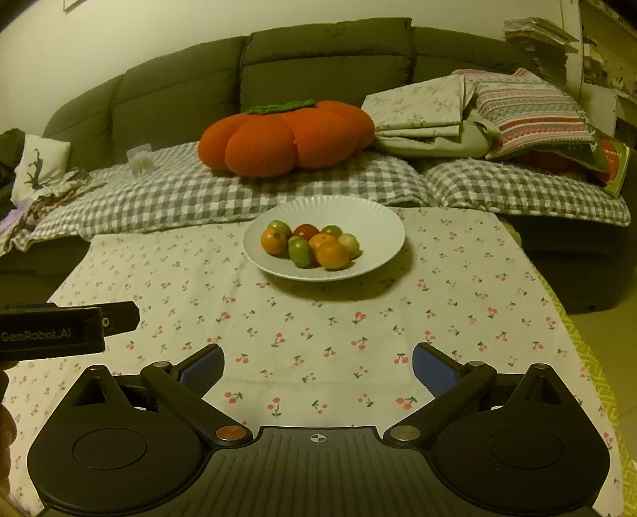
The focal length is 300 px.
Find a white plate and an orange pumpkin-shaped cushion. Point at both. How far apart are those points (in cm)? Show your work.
White plate: at (379, 230), depth ≈ 40.5 cm
Orange pumpkin-shaped cushion: at (268, 140), depth ≈ 45.6 cm
Difference in the image plane ≈ 23.3 cm
Depth difference = 45.6 - 40.5 = 5.1 cm
Total distance = √(difference in the image plane² + depth difference²) = √(23.3² + 5.1²) = 23.9 cm
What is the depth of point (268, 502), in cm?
3.8
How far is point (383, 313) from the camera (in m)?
0.315
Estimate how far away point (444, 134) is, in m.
0.542
